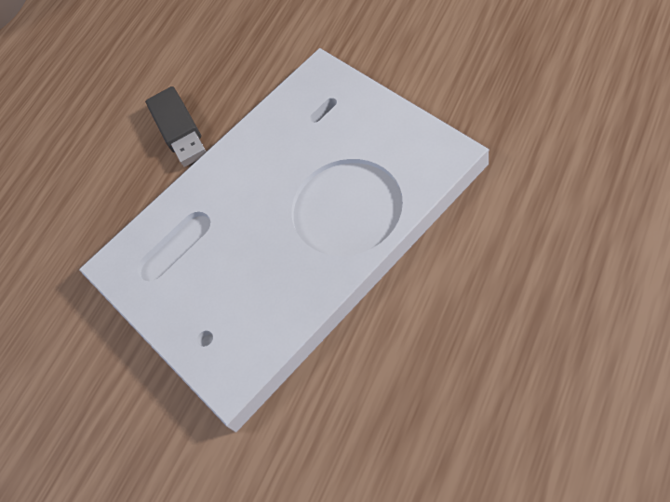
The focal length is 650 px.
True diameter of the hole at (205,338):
0.6 cm
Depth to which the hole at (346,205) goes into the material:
0.3 cm
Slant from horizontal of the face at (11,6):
67 degrees
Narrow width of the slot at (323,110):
0.5 cm
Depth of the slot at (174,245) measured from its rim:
0.4 cm
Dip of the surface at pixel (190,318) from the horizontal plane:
0 degrees
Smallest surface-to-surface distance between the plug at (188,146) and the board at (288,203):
0.6 cm
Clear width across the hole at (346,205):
4.4 cm
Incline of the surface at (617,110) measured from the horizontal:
0 degrees
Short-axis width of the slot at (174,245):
1.3 cm
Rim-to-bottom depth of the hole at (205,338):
0.4 cm
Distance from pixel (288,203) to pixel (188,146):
6.1 cm
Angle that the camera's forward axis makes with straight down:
29 degrees
